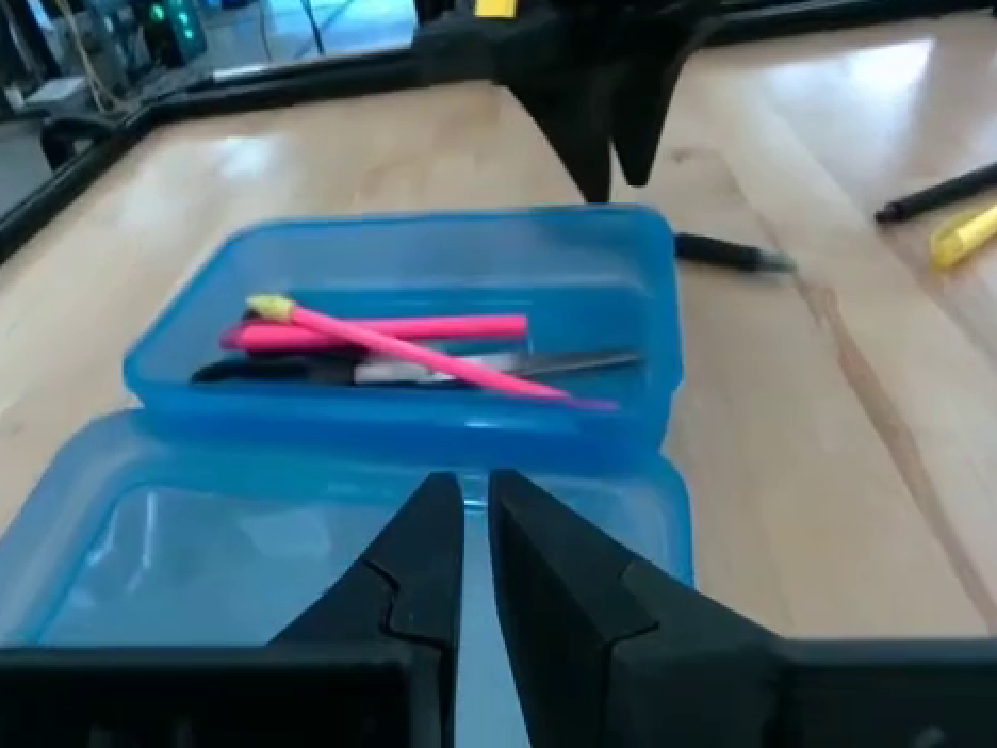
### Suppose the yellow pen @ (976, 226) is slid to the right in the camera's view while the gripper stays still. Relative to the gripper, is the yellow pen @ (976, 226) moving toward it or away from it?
away from it

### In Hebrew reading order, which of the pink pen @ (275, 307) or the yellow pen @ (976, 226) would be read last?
the pink pen

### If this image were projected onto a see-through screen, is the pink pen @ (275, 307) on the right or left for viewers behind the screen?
right

